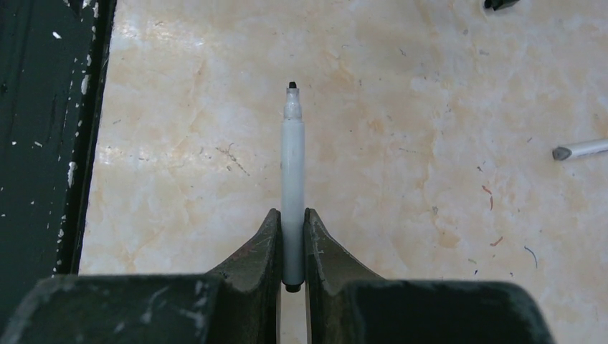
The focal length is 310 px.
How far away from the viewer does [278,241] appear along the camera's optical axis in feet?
0.367

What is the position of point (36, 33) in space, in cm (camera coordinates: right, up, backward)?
(-18.6, 9.8, -21.3)

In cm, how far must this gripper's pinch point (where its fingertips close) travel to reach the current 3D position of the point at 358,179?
11.3

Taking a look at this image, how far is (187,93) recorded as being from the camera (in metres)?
0.231

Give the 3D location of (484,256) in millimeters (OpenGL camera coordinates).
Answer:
(155, -71, -265)

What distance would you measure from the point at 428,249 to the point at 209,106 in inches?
8.24

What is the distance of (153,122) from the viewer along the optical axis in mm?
225

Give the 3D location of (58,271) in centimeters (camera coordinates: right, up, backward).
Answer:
(-16.3, -6.5, -20.4)

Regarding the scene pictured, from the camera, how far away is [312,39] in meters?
0.253

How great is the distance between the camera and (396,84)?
264mm

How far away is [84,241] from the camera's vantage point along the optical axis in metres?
0.210

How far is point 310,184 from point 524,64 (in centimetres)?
23.8

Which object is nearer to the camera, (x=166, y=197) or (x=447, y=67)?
(x=166, y=197)

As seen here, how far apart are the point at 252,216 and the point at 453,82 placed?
210 mm

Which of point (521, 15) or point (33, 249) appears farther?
point (521, 15)

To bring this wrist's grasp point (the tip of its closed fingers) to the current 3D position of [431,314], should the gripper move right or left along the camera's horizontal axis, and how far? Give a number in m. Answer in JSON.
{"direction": "right", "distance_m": 0.017}

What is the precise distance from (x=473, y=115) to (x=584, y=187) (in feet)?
0.437

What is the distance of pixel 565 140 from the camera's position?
29.2 centimetres

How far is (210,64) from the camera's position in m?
0.236

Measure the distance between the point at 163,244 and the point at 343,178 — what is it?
0.466ft

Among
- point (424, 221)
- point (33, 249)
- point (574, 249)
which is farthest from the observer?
point (574, 249)

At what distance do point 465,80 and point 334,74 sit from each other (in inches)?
4.83

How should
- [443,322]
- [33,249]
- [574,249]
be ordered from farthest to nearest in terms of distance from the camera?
1. [574,249]
2. [33,249]
3. [443,322]

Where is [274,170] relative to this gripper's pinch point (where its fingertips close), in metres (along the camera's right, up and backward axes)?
(-0.019, 0.023, -0.089)

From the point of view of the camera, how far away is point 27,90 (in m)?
0.209

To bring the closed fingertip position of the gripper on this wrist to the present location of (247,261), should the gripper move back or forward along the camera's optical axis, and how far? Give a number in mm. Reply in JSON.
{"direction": "back", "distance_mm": 64}

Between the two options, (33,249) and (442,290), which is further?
(33,249)
